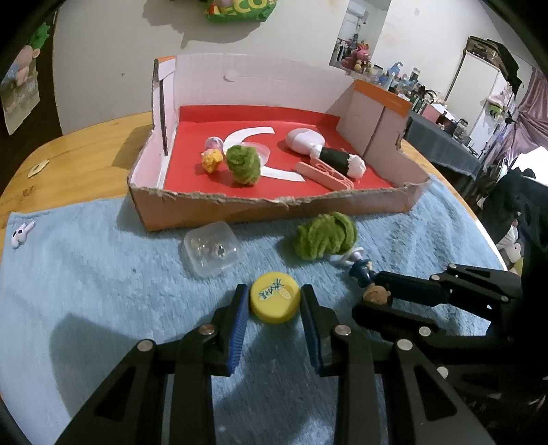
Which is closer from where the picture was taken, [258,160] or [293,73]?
[258,160]

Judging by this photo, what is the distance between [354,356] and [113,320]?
13.2 centimetres

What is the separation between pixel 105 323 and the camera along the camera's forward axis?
91 millimetres

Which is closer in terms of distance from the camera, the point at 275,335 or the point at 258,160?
the point at 275,335

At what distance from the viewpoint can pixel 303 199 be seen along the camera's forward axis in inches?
4.95

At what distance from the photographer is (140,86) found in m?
0.761

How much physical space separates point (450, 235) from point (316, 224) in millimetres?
223

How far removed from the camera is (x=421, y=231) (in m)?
0.197

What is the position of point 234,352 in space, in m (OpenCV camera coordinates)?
(-0.016, 0.045, 0.072)

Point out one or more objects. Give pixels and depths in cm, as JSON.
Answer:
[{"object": "blue towel", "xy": [103, 274], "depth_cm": 10.8}, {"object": "cardboard box", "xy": [274, 209], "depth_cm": 13.2}, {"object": "yellow cap", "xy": [274, 301], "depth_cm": 11.2}]

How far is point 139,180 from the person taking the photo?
0.373 feet

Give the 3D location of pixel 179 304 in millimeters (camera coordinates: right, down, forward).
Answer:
(-57, 40, 112)

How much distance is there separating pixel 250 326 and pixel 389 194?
13.9 centimetres

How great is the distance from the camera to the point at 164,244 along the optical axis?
134mm

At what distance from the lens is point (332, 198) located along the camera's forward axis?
13.0cm

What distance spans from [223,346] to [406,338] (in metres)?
0.092

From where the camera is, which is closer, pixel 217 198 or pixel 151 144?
pixel 217 198

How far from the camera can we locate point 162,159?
18.4 centimetres
